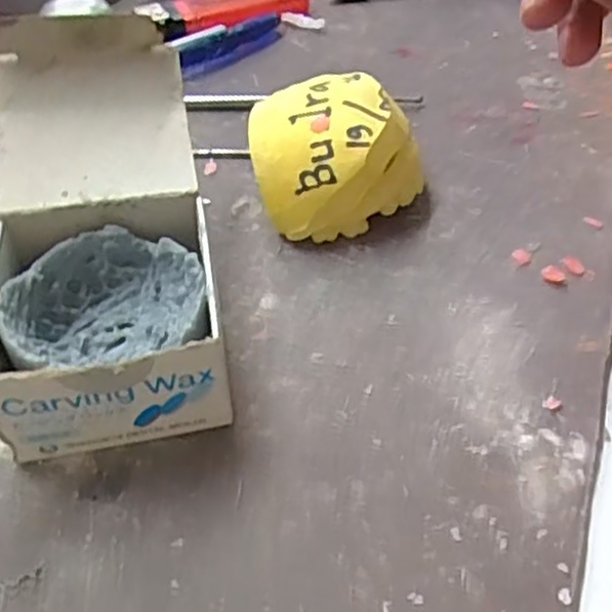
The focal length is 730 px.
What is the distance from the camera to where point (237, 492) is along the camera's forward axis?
0.182m

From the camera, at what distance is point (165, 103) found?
0.216 m

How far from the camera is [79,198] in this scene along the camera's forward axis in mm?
199

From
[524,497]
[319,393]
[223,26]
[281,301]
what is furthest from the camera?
[223,26]

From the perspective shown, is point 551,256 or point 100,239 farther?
point 551,256

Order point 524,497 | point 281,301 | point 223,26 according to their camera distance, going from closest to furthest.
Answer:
point 524,497
point 281,301
point 223,26

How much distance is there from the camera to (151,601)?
0.165 meters

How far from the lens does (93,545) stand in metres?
0.173

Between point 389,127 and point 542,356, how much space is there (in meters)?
0.085

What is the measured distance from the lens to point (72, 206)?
0.650 feet

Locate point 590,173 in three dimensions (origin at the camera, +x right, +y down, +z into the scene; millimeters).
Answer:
(106, -49, 264)

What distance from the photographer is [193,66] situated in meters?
0.308

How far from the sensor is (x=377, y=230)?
0.793 ft

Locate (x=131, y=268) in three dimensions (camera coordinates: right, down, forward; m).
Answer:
(-0.049, -0.011, 0.208)

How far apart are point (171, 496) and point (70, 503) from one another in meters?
0.024

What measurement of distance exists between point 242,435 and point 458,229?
4.10 inches

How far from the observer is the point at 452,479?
0.603 ft

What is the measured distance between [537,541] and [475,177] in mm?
136

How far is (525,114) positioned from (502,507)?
0.572 feet

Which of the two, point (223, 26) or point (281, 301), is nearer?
point (281, 301)

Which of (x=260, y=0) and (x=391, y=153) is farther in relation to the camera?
(x=260, y=0)

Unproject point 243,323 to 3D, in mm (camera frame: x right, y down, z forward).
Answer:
(-18, 5, 217)

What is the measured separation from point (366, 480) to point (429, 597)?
0.103ft
